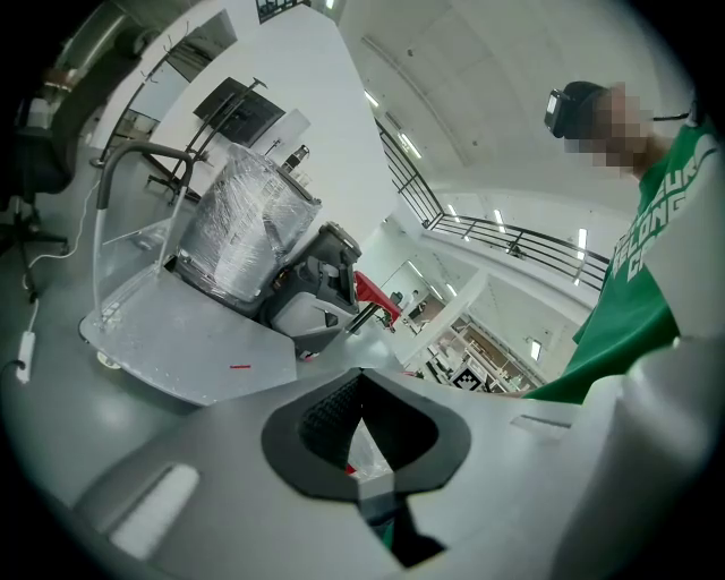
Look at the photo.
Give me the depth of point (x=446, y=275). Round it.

I'd estimate 560 centimeters.

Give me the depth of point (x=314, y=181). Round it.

I'd estimate 213 centimeters.

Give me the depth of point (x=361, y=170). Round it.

I'd estimate 227 centimeters.

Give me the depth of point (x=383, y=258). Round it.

I'd estimate 597 centimeters.

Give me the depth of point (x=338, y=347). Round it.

I'd estimate 203 centimeters.

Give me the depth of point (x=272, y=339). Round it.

I'd estimate 107 centimeters.

